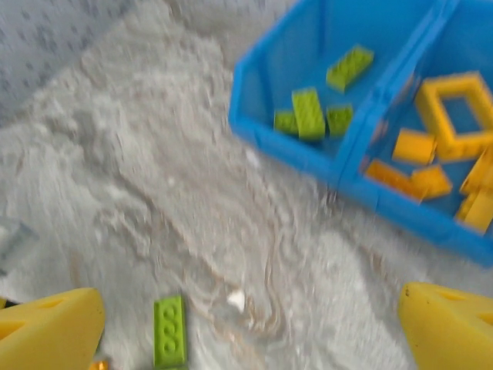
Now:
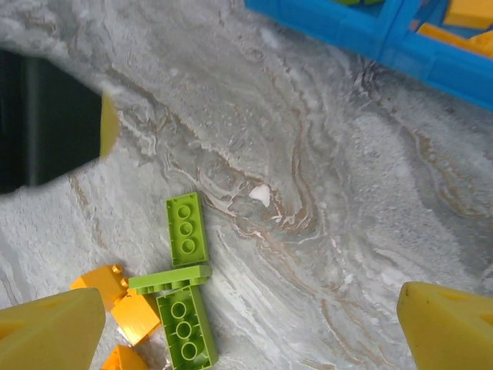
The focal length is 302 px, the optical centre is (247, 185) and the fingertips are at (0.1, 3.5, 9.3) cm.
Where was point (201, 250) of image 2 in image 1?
[180, 351]
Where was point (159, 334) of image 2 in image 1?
out of view
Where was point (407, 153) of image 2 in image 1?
[362, 269]
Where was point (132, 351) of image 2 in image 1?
out of view
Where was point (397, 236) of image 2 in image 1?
[354, 347]
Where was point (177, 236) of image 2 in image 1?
[160, 336]
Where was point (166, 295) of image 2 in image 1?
out of view
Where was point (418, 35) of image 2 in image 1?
[365, 177]
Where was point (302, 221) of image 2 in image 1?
[271, 327]
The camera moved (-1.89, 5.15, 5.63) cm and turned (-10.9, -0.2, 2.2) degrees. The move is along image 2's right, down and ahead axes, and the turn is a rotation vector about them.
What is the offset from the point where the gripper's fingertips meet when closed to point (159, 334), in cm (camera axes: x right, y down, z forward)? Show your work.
Match in image 1: out of view, so can't triangulate
Depth ≈ 26.4 cm
Right of the camera = (x - centre x) · depth / focal length = (159 - 247) · 26.4 / 302 = -7.7 cm
Down from the camera = (y - centre y) · depth / focal length = (334 - 185) · 26.4 / 302 = 13.0 cm
Offset = (right, down, depth) - fingertips = (-7.7, 13.0, 26.4) - (0.1, 3.5, 9.3) = (-7.8, 9.5, 17.1) cm
Is that point where the fingertips would close? no
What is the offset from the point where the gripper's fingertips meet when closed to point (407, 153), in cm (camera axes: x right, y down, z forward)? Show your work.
Match in image 1: (362, 269)
Lens distortion: small
Corrected for the turn = (362, 269) rotated by (10.9, 0.2, -2.2) degrees = (361, 205)
Disparity in y = 205 - 153 = 52 px
Pixels from centre = 205 - 185 = 20 px
Depth = (focal length · move down - pixels from centre · move ahead) / disparity = (302 · 5.15 - 20 · 5.63) / 52 = (1555.3 - 112.6) / 52 = 1442.7 / 52 = 27.7 cm
Right of the camera = (x - centre x) · depth / focal length = (407 - 247) · 27.7 / 302 = 14.7 cm
Down from the camera = (y - centre y) · depth / focal length = (153 - 185) · 27.7 / 302 = -2.9 cm
Offset = (right, down, depth) - fingertips = (14.7, -2.9, 27.7) - (0.1, 3.5, 9.3) = (14.6, -6.4, 18.4) cm
Is that point where the fingertips would close? no
